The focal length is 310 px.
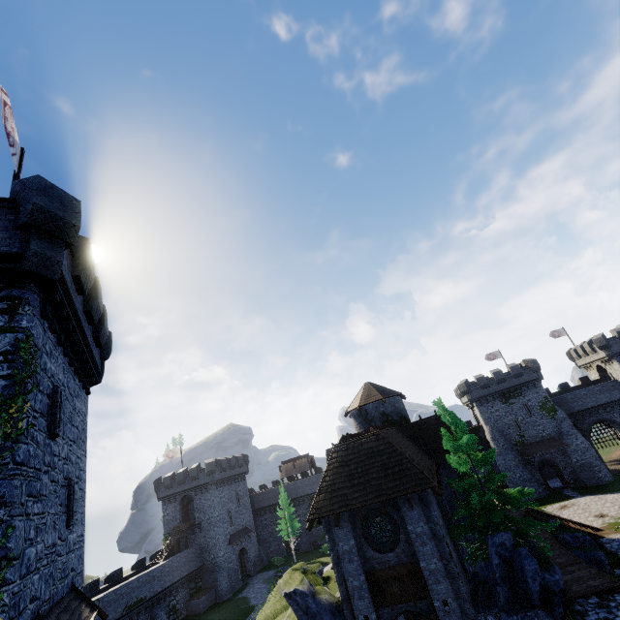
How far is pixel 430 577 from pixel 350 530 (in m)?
4.05

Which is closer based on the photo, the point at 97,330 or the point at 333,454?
the point at 97,330

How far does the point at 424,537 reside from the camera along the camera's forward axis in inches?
591

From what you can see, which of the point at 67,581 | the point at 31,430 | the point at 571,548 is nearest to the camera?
the point at 31,430

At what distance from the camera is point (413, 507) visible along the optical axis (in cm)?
1533

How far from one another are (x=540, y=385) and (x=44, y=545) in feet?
186

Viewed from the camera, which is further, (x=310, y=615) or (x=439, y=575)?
(x=310, y=615)

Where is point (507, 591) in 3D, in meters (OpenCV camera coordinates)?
(8.67, 12.38, 13.63)

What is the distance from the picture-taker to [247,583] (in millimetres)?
44688

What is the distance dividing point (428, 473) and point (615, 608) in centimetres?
809

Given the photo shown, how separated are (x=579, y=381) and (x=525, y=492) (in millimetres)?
47042

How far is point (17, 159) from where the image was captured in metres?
11.8

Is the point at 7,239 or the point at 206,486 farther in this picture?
the point at 206,486

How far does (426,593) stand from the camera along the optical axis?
47.8 feet

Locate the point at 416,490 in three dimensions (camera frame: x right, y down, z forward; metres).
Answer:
(5.29, 9.02, 15.47)

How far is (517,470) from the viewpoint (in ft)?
143

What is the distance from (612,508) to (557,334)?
3133cm

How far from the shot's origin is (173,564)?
40.1 m

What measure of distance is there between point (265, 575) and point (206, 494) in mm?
14206

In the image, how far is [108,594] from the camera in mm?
32188

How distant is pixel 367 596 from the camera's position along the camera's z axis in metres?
15.1

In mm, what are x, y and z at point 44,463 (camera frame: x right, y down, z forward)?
(-7533, 4349, 8781)

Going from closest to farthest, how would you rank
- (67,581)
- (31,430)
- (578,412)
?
(31,430) → (67,581) → (578,412)
